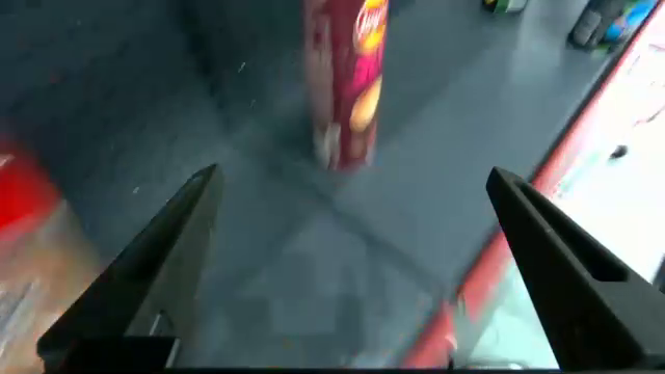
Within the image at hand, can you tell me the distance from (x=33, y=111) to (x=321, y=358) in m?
0.28

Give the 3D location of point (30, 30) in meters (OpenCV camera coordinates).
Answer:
(-0.203, -0.110, 0.229)

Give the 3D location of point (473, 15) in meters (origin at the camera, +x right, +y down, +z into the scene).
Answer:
(0.223, -0.284, 0.540)

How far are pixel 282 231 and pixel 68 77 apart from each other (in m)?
0.21

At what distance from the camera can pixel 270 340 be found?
272 mm

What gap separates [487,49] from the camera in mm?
485

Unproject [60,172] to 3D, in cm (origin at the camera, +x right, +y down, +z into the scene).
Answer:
(-22.9, -1.8, 28.6)

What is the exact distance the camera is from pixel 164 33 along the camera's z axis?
0.971 ft

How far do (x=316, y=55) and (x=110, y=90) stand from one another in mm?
177

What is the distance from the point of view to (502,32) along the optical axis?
1.670 ft

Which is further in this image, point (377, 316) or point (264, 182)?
point (264, 182)

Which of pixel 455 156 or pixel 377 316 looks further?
pixel 455 156

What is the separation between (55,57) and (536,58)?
1.753 feet

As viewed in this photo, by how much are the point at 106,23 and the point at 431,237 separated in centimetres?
31.9

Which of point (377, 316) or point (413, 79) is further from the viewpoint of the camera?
point (413, 79)

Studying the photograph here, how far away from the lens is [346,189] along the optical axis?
1.154ft

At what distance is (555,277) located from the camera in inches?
3.58

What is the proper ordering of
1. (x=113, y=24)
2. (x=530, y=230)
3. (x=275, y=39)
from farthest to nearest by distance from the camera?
(x=275, y=39), (x=113, y=24), (x=530, y=230)

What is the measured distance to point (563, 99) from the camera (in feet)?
1.35

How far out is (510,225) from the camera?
0.371 feet

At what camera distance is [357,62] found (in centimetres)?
26.0

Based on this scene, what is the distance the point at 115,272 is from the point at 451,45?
52.6 centimetres

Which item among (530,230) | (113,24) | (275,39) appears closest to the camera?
(530,230)
